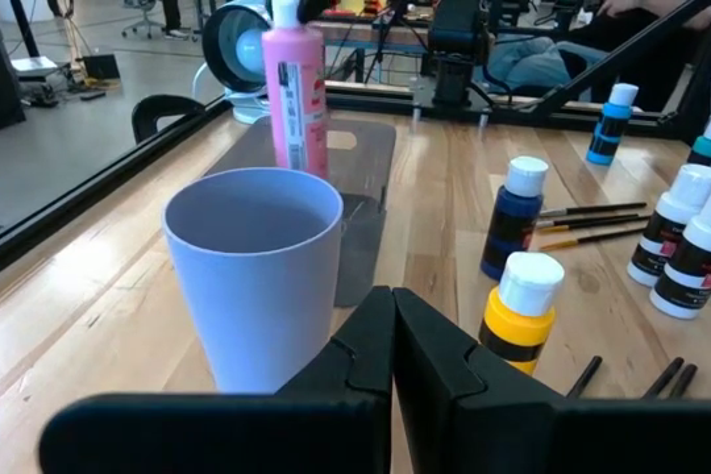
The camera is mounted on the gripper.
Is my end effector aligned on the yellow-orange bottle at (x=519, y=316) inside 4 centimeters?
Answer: No.
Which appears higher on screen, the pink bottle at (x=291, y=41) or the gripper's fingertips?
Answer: The pink bottle at (x=291, y=41).
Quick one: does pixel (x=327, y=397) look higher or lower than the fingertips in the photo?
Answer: Lower.
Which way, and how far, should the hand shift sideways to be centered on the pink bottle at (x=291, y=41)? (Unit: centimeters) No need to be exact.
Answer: Left: 6 centimeters.
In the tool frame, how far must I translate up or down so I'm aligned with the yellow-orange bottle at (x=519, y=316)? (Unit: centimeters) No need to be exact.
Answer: Down: 5 centimeters.
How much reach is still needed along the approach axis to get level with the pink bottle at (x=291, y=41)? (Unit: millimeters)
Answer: 264 millimeters.
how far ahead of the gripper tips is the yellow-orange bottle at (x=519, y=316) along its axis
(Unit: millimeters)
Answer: 87 millimeters.
